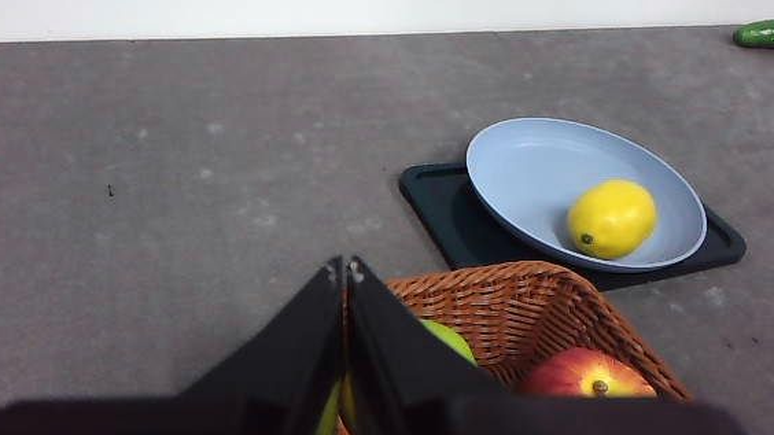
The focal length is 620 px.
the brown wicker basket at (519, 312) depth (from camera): 40.2 centimeters
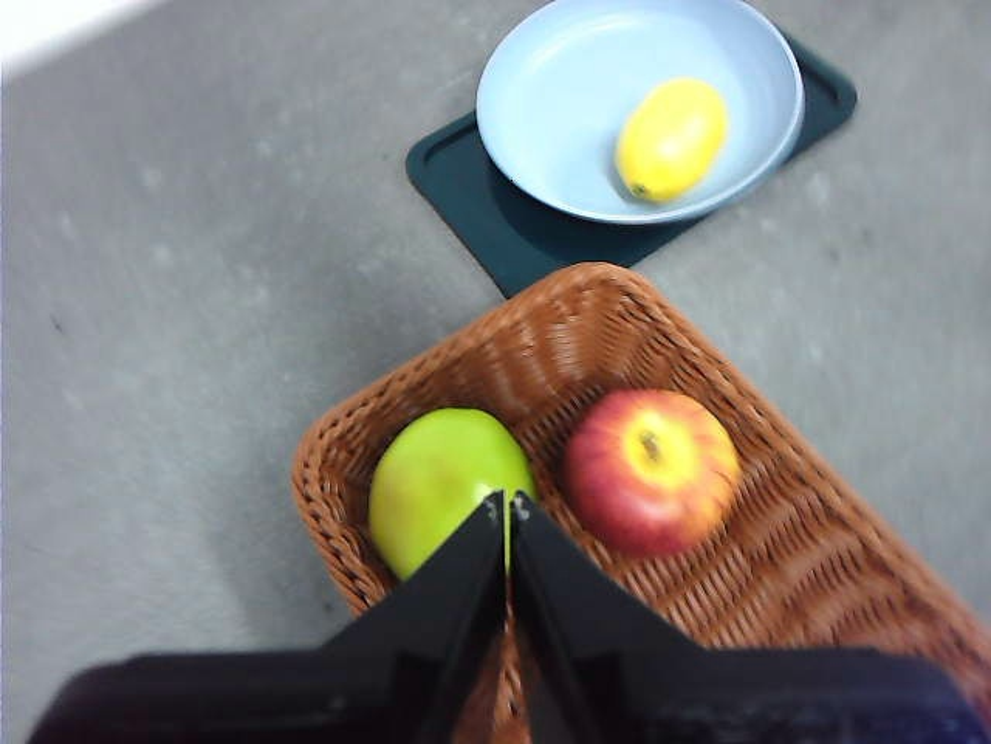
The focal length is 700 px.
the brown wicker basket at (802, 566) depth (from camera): 31.2 centimeters
